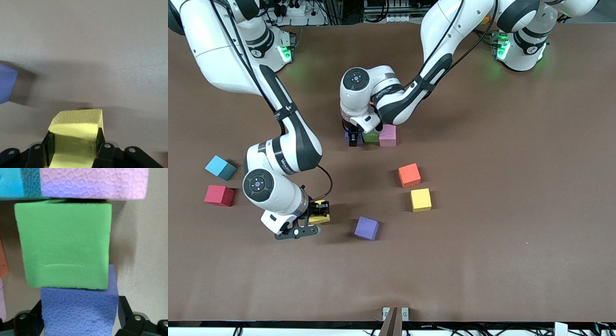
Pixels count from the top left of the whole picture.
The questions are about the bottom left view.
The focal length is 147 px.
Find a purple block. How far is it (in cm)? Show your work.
Pixel: (79, 310)
Edge pixels: (41, 306), (118, 301)
Apparent size = √((118 - 41)² + (306 - 301)²) = 77 px
Real size ≈ 5.7 cm
Distance from the camera = focal length × real size / apparent size = 147 × 5.7 / 77 = 10.9 cm
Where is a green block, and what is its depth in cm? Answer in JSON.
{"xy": [62, 244], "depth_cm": 9.2}
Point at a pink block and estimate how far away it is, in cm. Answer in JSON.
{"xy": [93, 177], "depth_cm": 7.5}
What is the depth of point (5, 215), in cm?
14.8
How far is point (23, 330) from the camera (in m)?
0.088
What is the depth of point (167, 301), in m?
0.173
